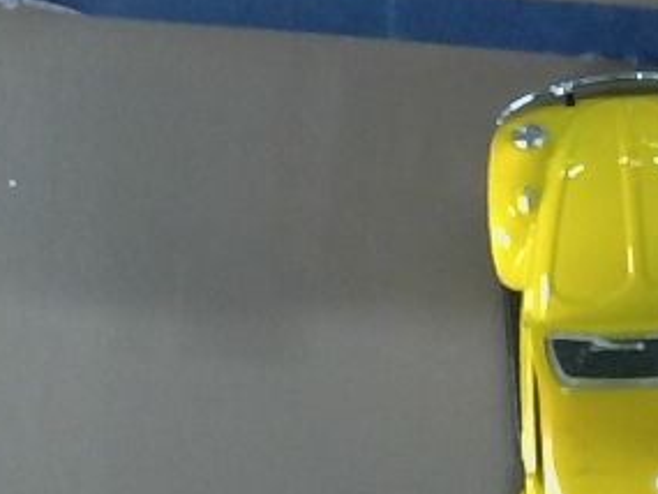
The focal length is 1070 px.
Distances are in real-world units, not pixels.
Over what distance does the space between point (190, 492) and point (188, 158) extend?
6.5 cm

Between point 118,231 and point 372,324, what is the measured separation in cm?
5.0

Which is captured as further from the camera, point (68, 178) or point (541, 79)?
point (68, 178)

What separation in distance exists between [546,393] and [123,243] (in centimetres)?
8.6

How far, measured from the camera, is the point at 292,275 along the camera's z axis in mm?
203

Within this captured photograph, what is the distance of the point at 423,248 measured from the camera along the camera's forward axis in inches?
7.75

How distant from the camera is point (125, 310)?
0.211m

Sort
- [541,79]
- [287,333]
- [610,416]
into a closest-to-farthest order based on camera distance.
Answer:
[610,416]
[541,79]
[287,333]

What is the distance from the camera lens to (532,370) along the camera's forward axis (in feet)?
0.553

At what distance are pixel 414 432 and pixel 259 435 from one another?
3.0cm

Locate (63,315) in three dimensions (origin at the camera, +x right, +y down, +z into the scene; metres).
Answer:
(-0.049, 0.012, 0.213)

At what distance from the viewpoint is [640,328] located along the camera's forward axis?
0.160 meters

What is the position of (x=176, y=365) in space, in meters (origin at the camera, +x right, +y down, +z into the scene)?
(-0.028, 0.022, 0.211)

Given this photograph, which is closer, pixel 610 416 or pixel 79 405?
pixel 610 416

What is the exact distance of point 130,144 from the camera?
8.00 inches

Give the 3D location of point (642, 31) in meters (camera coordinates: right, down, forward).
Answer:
(0.055, -0.038, 0.180)

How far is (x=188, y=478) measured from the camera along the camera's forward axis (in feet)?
0.710

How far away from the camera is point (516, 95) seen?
0.187 metres

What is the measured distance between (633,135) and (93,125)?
9.9cm

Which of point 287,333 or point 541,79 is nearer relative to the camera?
point 541,79

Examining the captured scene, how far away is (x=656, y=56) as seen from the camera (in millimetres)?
180

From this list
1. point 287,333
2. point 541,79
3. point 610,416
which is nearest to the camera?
point 610,416

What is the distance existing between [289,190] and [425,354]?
0.040m
